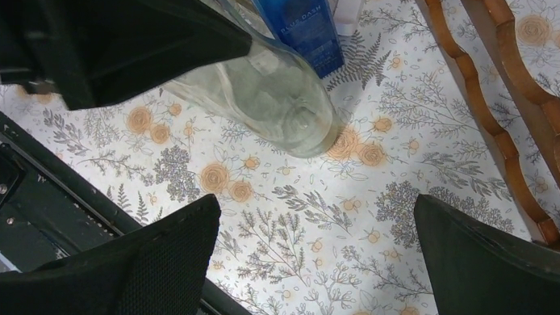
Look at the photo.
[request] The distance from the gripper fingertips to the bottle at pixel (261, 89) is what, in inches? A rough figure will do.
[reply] approx. 6 inches
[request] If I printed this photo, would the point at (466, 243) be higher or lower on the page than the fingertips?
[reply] lower
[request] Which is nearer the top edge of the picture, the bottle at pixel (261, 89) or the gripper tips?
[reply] the bottle at pixel (261, 89)
